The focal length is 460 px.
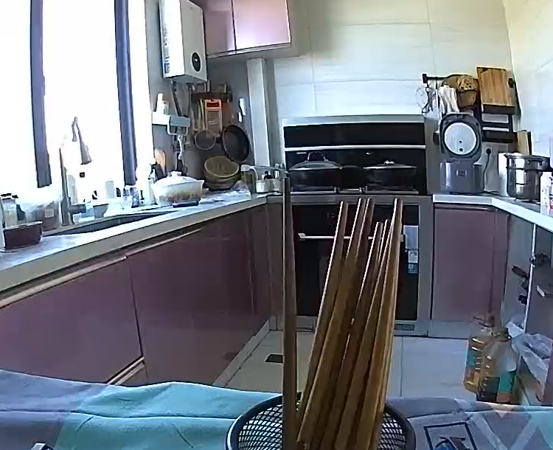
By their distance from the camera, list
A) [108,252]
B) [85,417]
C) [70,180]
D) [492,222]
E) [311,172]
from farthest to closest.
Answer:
[311,172] → [492,222] → [70,180] → [108,252] → [85,417]

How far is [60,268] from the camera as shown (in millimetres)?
934

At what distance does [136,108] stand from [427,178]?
5.544 feet

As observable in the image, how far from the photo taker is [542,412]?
335mm

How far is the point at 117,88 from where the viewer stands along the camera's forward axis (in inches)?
94.20

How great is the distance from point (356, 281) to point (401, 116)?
8.708ft

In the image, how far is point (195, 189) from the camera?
85.93 inches

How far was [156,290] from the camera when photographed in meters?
1.359

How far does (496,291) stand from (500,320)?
0.522 ft

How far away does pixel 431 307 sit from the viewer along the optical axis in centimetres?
235.6

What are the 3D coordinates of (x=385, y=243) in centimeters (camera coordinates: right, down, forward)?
(6.1, 0.9, 24.8)

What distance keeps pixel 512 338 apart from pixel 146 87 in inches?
86.31

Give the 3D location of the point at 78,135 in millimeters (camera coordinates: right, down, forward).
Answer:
(-682, -342, 1478)

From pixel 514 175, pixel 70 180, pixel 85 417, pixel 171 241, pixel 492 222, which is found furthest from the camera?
pixel 492 222

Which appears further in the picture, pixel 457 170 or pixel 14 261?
pixel 457 170

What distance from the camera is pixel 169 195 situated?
2.130 m

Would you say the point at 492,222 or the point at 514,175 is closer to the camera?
the point at 514,175

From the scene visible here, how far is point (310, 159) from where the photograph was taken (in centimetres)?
277.4

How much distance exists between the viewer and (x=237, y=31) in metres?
2.716

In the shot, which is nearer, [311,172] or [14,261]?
[14,261]

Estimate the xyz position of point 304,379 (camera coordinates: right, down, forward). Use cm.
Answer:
(13.1, 69.6, 197.3)

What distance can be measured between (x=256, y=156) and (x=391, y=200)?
3.430ft

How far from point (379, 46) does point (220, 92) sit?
42.75 inches
